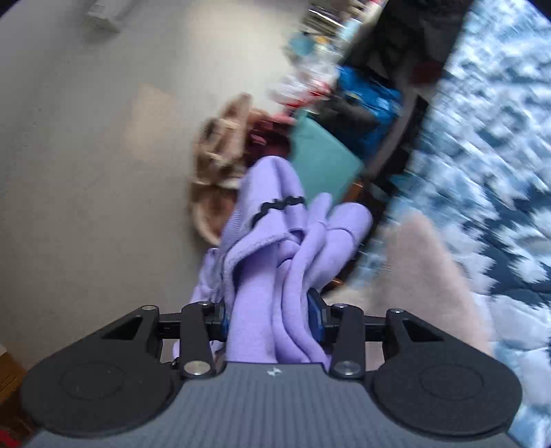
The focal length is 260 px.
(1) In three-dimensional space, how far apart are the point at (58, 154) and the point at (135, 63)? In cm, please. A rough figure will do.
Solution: About 69cm
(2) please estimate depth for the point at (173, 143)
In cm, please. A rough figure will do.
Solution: About 121cm
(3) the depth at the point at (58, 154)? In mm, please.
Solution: About 1024mm
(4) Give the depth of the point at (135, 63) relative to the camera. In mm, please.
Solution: About 1088mm
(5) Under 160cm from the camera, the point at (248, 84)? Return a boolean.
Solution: True
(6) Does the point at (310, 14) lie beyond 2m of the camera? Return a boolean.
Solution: False
